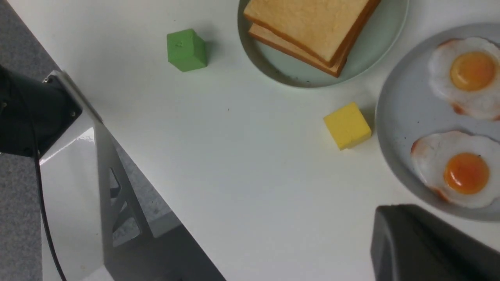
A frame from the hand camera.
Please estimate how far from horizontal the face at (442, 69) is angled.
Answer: 8°
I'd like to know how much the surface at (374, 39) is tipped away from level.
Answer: 4°
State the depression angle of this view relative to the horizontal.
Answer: 69°
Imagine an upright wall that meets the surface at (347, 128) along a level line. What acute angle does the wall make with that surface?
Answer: 88°
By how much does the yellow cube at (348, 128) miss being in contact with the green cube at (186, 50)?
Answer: 16.9 cm
